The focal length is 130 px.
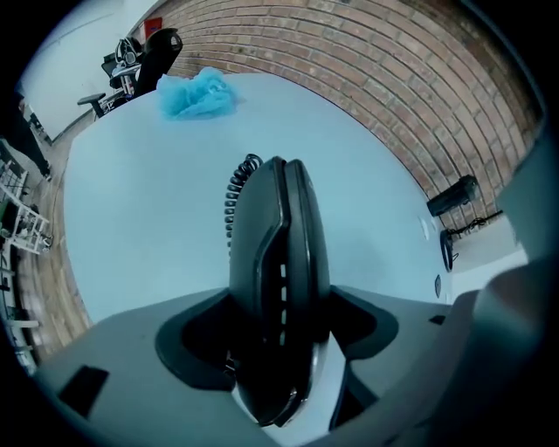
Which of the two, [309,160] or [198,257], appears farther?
[309,160]

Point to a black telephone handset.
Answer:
(278, 237)

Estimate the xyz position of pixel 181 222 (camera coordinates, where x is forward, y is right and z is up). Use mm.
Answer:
(108, -92, 0)

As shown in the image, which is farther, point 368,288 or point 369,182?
point 369,182

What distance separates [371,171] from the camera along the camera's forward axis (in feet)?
0.81

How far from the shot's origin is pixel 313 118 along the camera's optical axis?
0.27 m

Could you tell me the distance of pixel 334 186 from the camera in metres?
0.18

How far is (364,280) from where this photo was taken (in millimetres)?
138

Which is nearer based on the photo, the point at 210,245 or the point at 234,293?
the point at 234,293

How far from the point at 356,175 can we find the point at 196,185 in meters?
0.26

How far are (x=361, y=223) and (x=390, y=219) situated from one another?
0.10 metres

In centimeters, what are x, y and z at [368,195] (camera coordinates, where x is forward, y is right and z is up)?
(20.4, 15.8, 4.6)

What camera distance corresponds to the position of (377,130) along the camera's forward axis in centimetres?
38.0

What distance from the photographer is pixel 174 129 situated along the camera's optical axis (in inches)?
5.75

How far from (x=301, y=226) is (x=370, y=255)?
14.1 centimetres

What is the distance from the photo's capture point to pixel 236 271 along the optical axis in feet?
0.30

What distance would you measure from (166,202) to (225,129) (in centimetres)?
14.2

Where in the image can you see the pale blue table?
(149, 210)

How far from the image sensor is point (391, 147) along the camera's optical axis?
0.39 metres
